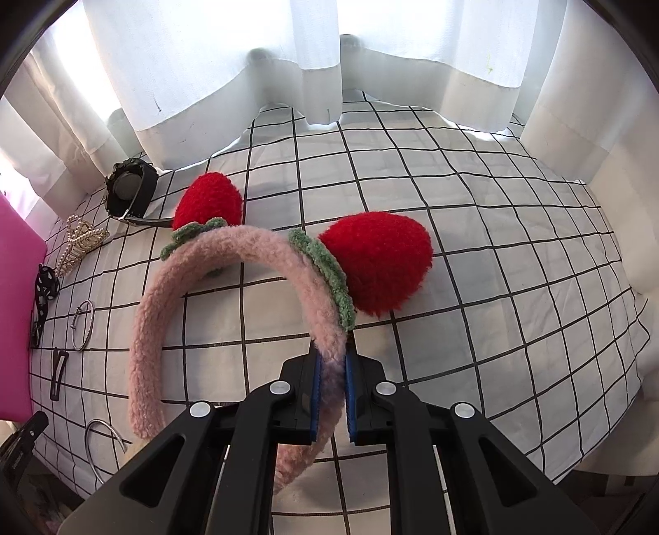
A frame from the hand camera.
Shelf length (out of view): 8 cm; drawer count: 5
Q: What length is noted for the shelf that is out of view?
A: 8 cm
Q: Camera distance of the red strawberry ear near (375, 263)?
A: roughly 11.6 centimetres
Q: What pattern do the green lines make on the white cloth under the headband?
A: The lines are black rather than green, and they form a grid.
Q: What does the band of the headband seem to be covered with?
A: It seems to be covered with a soft, fluffy plush fabric.
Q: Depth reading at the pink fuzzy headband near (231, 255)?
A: roughly 15.0 centimetres
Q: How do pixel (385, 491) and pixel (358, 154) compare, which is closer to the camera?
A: pixel (385, 491)
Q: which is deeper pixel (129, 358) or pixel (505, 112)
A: pixel (505, 112)
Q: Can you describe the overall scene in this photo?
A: A black two-jawed gripper is positioned at a fuzzy headband with red, strawberry-like puffs, which rests on a white cloth with a black grid. Small accessories, including a hair clip, metallic loops and a beaded item, lie along the left side near a bright pink object. Pale curtains hang at the back with light coming through them.
